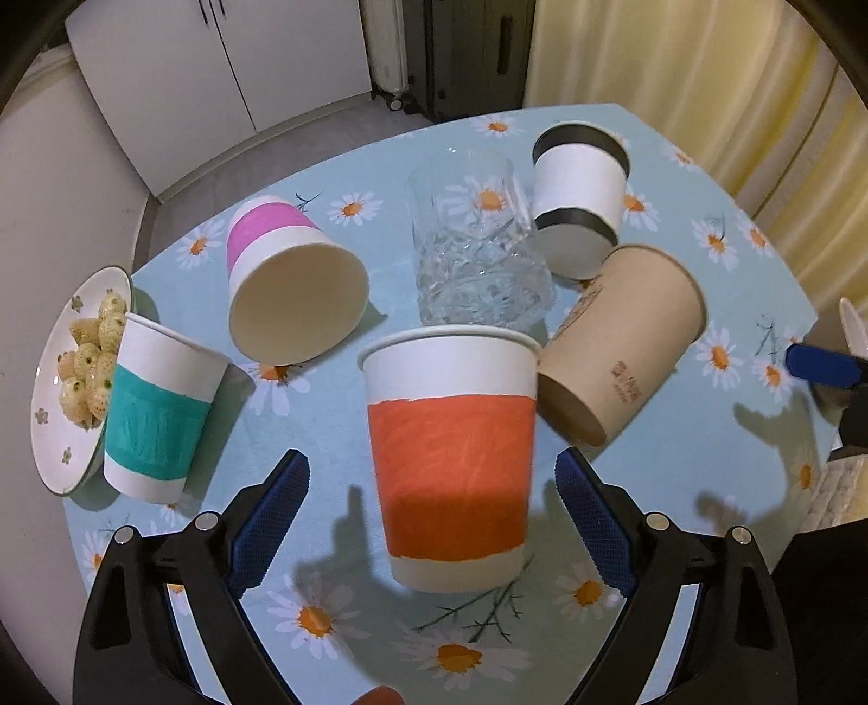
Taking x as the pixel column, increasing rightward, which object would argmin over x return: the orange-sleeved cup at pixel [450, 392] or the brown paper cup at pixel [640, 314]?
The orange-sleeved cup
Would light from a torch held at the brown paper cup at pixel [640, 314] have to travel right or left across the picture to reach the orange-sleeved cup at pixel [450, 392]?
Left
